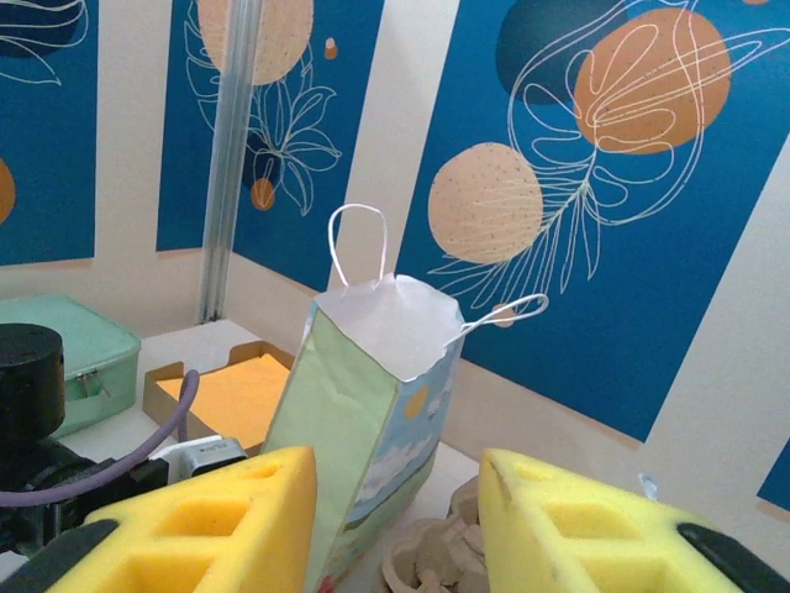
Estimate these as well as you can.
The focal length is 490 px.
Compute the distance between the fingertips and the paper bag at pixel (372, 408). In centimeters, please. about 27.7 centimetres
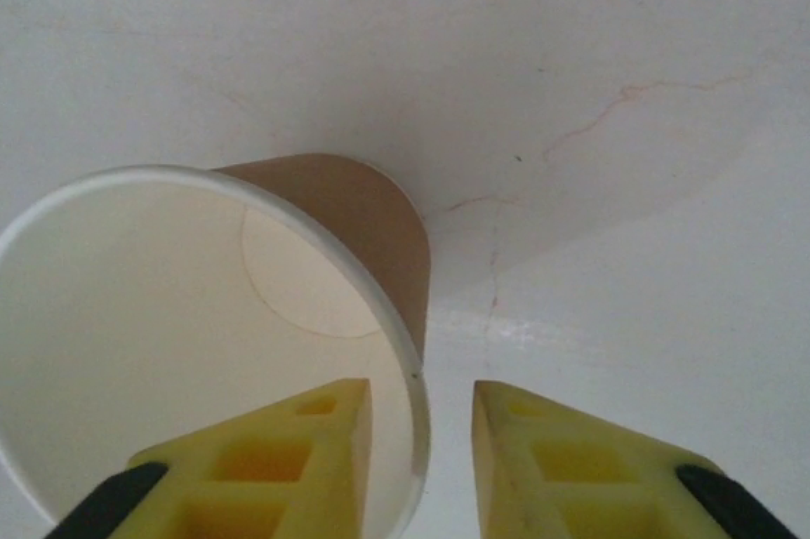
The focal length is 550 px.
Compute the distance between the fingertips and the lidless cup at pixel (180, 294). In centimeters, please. about 8.4 centimetres
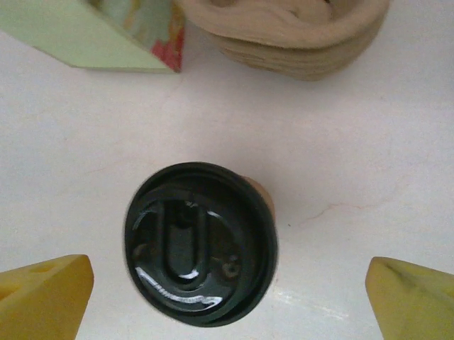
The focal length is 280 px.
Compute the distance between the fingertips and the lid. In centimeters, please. about 4.2 centimetres
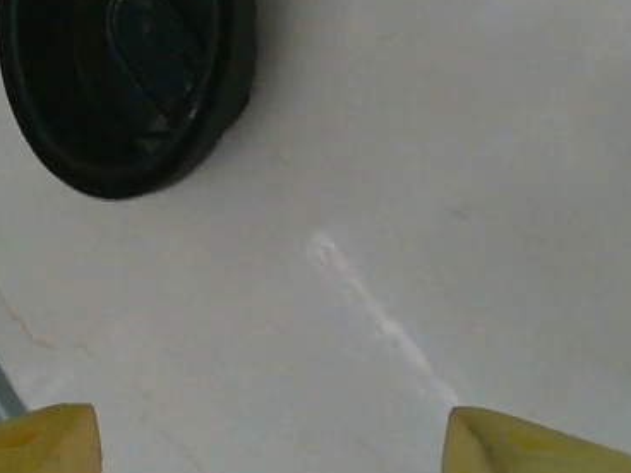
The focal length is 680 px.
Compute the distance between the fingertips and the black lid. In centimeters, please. about 13.4 centimetres
